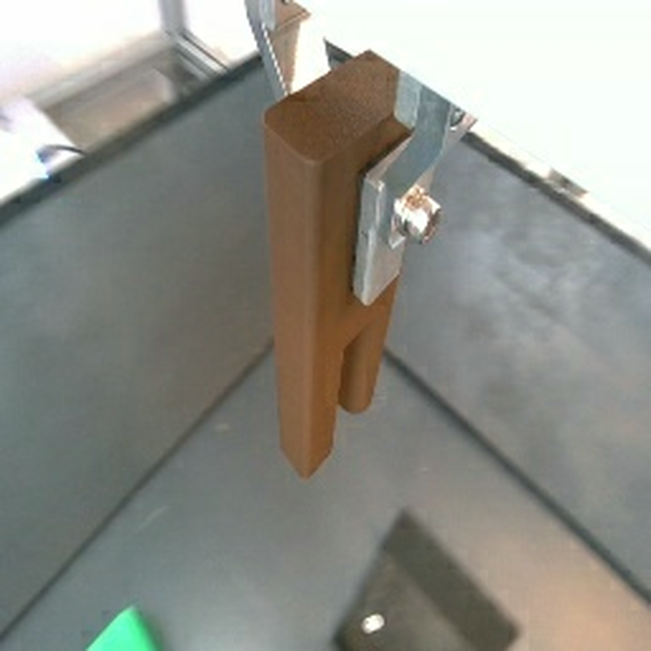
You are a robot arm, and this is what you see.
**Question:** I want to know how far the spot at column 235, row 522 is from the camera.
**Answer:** 0.392 m.

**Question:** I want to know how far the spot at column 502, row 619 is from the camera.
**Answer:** 0.336 m.

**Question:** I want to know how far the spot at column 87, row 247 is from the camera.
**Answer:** 0.362 m.

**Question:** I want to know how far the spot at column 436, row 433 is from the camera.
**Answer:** 0.451 m.

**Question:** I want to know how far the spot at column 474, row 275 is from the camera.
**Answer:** 0.446 m.

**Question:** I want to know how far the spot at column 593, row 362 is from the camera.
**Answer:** 0.398 m.

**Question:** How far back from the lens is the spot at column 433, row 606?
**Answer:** 0.363 m.

